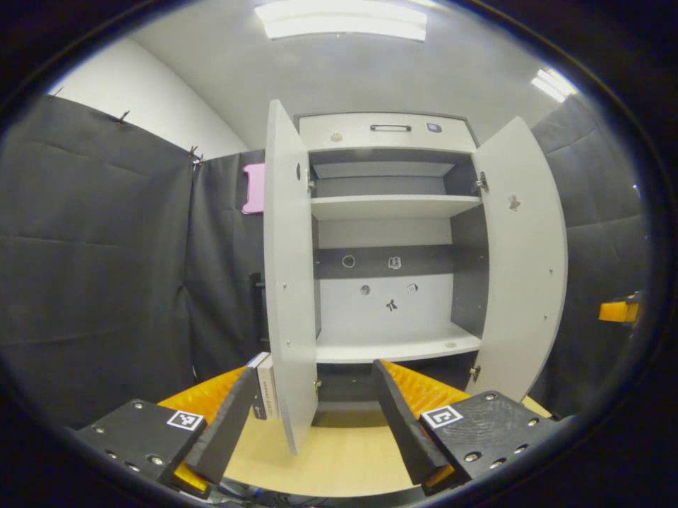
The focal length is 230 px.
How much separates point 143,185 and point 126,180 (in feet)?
0.333

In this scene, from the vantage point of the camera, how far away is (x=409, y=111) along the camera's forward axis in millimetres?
508

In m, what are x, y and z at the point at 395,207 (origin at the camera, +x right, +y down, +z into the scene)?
(0.157, -0.141, 0.589)

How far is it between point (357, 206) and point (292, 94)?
6.439 feet

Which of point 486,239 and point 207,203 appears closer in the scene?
point 486,239

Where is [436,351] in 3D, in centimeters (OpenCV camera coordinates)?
(28.1, 30.1, 53.5)

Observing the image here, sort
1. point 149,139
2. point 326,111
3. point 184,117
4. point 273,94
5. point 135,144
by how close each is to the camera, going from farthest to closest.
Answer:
point 273,94 → point 184,117 → point 149,139 → point 135,144 → point 326,111

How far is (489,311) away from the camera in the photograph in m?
0.492

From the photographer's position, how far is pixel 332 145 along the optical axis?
1.684 feet

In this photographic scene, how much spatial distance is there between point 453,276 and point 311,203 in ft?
1.927

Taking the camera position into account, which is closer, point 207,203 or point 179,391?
point 179,391

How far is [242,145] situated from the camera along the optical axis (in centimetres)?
213.7

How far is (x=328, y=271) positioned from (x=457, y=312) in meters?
0.496

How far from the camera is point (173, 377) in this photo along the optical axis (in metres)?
0.660

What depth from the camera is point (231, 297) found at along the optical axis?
3.119ft

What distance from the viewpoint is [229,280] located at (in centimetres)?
96.2

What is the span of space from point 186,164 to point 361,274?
117.2cm

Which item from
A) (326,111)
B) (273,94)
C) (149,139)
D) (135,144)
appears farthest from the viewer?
(273,94)

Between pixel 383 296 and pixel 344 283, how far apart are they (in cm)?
14.9

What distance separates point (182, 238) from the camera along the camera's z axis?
913mm

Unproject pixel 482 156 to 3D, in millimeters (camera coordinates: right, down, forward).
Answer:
(394, -292, 460)

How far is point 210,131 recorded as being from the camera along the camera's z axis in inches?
57.92

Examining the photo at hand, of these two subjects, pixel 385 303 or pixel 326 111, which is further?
pixel 385 303
